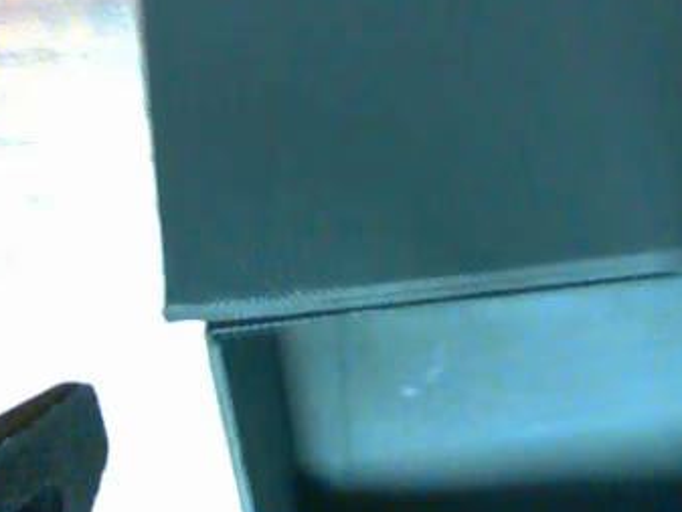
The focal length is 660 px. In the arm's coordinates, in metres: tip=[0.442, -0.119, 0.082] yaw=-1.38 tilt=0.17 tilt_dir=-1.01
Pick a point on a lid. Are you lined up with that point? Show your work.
Lid: at (549, 51)
Spot straight below the gripper: (344, 183)
Error right in the image ≈ 0.026 m
Error up in the image ≈ 0.050 m
Image right, in the arm's axes = (cos(yaw), sin(yaw)) = (cos(-1.38), sin(-1.38)) = (0.190, -0.982)
Image up, in the arm's axes = (-sin(yaw), cos(yaw)) = (0.982, 0.190)
Move = error right × image right + error up × image up = 0.026 × (0.190, -0.982) + 0.050 × (0.982, 0.190) = (0.054, -0.016) m
Target = tip + move = (0.442, -0.119) + (0.054, -0.016) = (0.496, -0.135) m
Distance to move = √(0.054² + (-0.016)²) = 0.056 m
Lined up (within 0.02 m)? 0.056 ≥ 0.02, so no
